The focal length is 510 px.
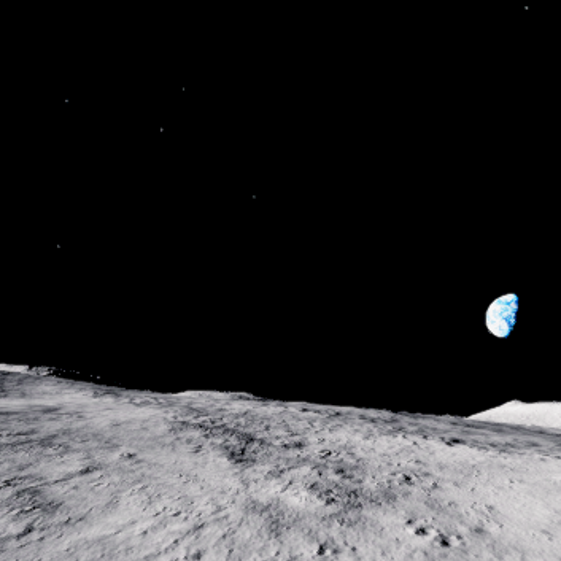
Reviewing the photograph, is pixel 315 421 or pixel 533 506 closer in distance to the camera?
pixel 533 506

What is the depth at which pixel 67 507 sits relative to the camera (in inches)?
746

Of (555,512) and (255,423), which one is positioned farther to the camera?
(255,423)

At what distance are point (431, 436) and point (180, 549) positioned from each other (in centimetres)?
3542

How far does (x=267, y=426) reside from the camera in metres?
45.0

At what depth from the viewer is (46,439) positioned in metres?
31.7

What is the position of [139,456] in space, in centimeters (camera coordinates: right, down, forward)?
(-777, 1006, 2805)

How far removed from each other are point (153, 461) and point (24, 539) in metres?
11.3

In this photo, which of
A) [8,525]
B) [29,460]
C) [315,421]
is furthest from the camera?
[315,421]

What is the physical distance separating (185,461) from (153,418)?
1961cm

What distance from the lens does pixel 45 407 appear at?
53.1 metres

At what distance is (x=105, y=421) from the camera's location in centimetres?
4116

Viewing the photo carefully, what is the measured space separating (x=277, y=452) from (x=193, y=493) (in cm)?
1081

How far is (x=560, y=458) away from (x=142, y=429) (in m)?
29.1

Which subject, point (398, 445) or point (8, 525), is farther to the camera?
point (398, 445)

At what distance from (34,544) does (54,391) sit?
7155cm

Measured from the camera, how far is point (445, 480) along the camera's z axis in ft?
77.3

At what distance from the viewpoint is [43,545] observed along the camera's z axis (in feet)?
50.6

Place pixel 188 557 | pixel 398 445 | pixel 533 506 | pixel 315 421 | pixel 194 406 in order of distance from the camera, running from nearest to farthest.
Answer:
1. pixel 188 557
2. pixel 533 506
3. pixel 398 445
4. pixel 315 421
5. pixel 194 406

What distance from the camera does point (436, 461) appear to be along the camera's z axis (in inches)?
1143

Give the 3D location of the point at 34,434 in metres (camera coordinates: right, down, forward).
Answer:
(-15.75, 10.26, 33.04)

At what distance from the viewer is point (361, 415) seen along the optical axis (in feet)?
231

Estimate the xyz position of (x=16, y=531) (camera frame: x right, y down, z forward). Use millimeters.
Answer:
(-8555, 8349, 16532)
